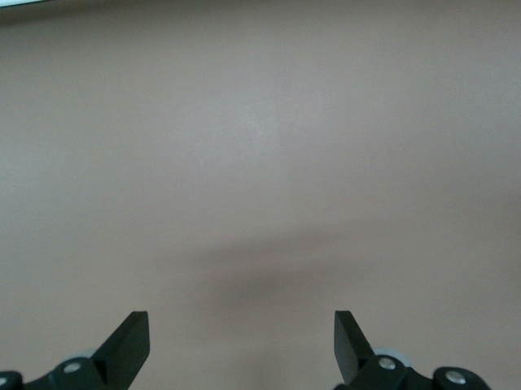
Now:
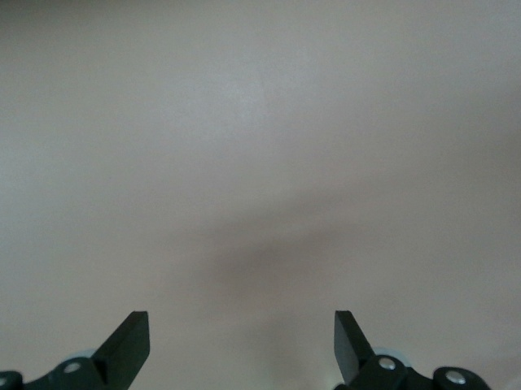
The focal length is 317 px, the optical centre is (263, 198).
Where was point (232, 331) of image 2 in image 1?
[220, 355]
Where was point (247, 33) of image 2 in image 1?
[268, 72]
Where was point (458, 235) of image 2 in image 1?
[453, 284]
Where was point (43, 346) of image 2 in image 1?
[31, 349]
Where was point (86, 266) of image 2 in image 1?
[87, 273]
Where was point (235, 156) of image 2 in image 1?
[244, 183]
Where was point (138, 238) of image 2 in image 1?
[141, 251]
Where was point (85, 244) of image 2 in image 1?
[89, 252]
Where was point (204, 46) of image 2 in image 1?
[228, 80]
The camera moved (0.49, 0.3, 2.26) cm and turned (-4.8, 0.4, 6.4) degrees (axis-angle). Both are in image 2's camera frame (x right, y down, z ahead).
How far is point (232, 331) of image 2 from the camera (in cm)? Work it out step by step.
In image 1: (220, 355)
Lens distortion: small
Corrected for the turn = (220, 355) rotated by (4.8, -0.4, -6.4) degrees = (235, 327)
Shift in y = 327 - 331 = -4 px, too small to triangulate
Depth: about 65.5 cm
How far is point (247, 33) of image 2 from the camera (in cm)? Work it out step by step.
In image 1: (268, 72)
Lens distortion: small
Corrected for the turn = (268, 72) rotated by (4.8, -0.4, -6.4) degrees = (250, 41)
Shift in y = 41 - 33 = 8 px, too small to triangulate
Depth: about 54.6 cm
